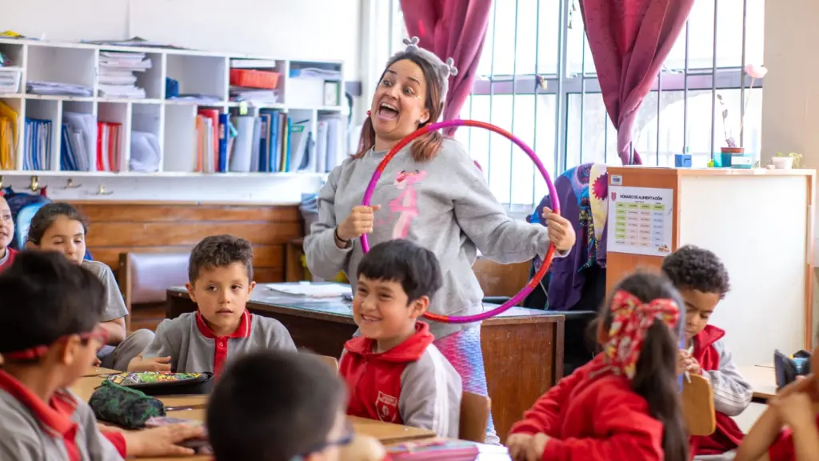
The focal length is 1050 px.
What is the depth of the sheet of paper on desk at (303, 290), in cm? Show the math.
Edges: (268, 288), (351, 290)
True span ≈ 38.2 cm
Apparent span = √((351 − 268)² + (290 − 288)²) = 83 px
Distance = focal length × true span ÷ apparent span = 1050 × 38.2 ÷ 83 = 483.3 cm
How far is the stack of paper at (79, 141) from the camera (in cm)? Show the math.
Edges: (79, 112), (79, 170)
True span ≈ 32.1 cm
Apparent span = 170 − 112 = 58 px
Distance = focal length × true span ÷ apparent span = 1050 × 32.1 ÷ 58 = 581.1 cm
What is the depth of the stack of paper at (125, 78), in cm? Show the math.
Edges: (98, 67), (151, 67)
True span ≈ 30.0 cm
Apparent span = 151 − 98 = 53 px
Distance = focal length × true span ÷ apparent span = 1050 × 30.0 ÷ 53 = 594.3 cm
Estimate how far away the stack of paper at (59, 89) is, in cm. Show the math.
Edges: (25, 87), (92, 90)
True span ≈ 36.5 cm
Apparent span = √((92 − 25)² + (90 − 87)²) = 67 px
Distance = focal length × true span ÷ apparent span = 1050 × 36.5 ÷ 67 = 572.0 cm
